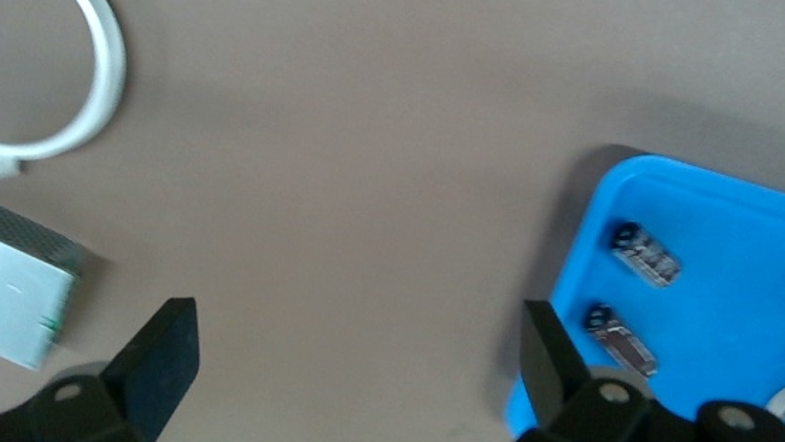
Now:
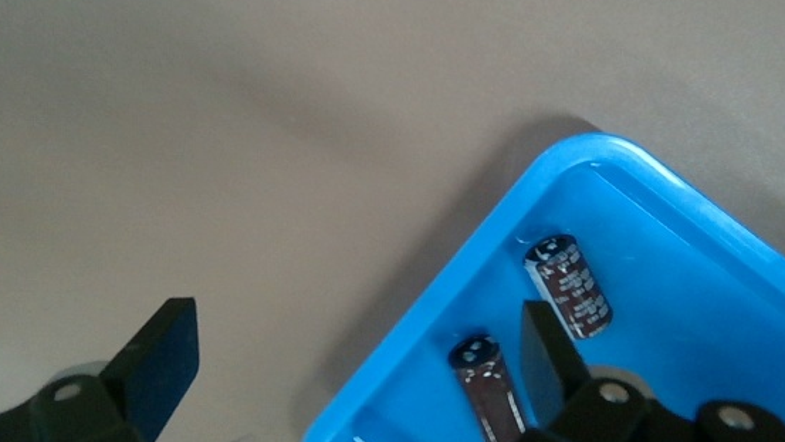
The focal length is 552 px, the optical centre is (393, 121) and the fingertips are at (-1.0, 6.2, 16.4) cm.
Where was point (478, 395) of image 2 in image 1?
[612, 344]
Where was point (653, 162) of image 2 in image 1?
[680, 164]
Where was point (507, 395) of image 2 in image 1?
[630, 339]
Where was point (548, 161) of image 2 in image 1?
[607, 182]
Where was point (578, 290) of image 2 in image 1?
[653, 257]
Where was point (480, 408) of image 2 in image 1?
[617, 352]
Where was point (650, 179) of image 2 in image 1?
[681, 175]
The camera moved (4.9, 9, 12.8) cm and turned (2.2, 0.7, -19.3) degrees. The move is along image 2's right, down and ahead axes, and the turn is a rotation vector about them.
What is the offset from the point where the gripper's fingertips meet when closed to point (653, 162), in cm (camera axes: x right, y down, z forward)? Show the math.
In image 1: (680, 164)
Lens distortion: small
With the camera's turn undone = (680, 164) rotated by (-2.2, -0.7, 19.3) degrees = (640, 276)
Parallax in y = 276 - 162 = 114 px
Pixels from centre = 276 - 121 = 155 px
Depth = (focal length * move down - pixels from centre * move ahead) / parallax = (552 * 9 - 155 * 12.8) / 114 = (4968 - 1984) / 114 = 2984 / 114 = 26.2 cm
Right of the camera = (x - centre x) * depth / focal length = (653 - 393) * 26.2 / 552 = 12.3 cm
Down from the camera = (y - centre y) * depth / focal length = (162 - 121) * 26.2 / 552 = 1.9 cm
Offset = (right, down, depth) - fingertips = (12.3, 1.9, 26.2) - (-1.0, 6.2, 16.4) = (13.3, -4.3, 9.8) cm
Would closing now pinch that exact spot? no
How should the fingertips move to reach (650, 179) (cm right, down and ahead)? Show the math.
In image 1: (681, 175)
Lens distortion: small
With the camera's turn undone = (681, 175) rotated by (-2.2, -0.7, 19.3) degrees = (637, 287)
Parallax in y = 287 - 179 = 108 px
Pixels from centre = 287 - 121 = 166 px
Depth = (focal length * move down - pixels from centre * move ahead) / parallax = (552 * 9 - 166 * 12.8) / 108 = (4968 - 2124.8) / 108 = 2843.2 / 108 = 26.3 cm
Right of the camera = (x - centre x) * depth / focal length = (650 - 393) * 26.3 / 552 = 12.2 cm
Down from the camera = (y - centre y) * depth / focal length = (179 - 121) * 26.3 / 552 = 2.8 cm
Offset = (right, down, depth) - fingertips = (12.2, 2.8, 26.3) - (-1.0, 6.2, 16.4) = (13.2, -3.4, 9.9) cm
Would closing now pinch that exact spot? no
